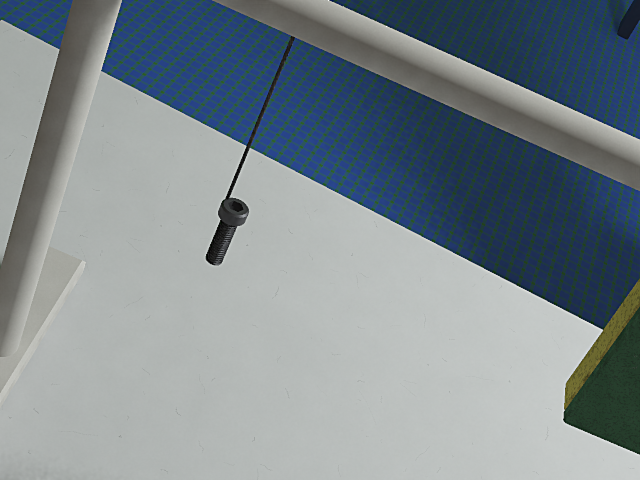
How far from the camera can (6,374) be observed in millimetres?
590

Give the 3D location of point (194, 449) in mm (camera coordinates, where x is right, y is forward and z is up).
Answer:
(-62, 612, -104)

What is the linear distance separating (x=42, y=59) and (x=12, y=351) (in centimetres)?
27.3

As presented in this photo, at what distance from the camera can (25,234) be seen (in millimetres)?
547

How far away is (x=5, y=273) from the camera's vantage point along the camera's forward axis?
0.564 m

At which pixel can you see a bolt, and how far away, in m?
(226,228), 0.524 m

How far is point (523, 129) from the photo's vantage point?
465 mm

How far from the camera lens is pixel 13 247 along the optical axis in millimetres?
554

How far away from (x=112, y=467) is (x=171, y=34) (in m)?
1.884

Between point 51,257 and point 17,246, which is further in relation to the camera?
point 51,257

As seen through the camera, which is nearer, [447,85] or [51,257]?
[447,85]

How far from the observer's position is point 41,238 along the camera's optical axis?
550 millimetres

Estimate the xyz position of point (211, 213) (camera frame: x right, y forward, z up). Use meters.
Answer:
(-0.066, 0.752, 0.016)

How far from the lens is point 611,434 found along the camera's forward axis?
0.523 metres

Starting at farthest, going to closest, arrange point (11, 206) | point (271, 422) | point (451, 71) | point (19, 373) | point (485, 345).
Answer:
point (485, 345), point (11, 206), point (271, 422), point (19, 373), point (451, 71)

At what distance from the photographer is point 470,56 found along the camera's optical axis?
9.068 feet

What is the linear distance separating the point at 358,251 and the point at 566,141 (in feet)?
1.060

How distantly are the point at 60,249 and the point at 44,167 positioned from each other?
6.55 inches
